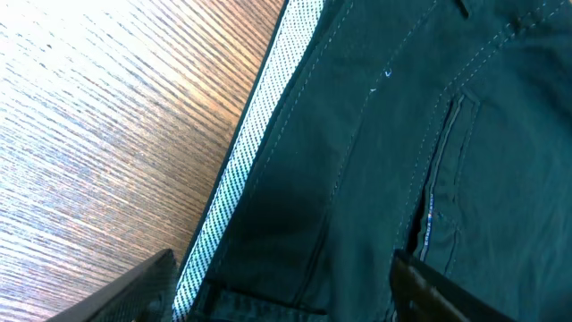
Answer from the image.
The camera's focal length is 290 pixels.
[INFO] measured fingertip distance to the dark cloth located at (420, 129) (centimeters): 12.6
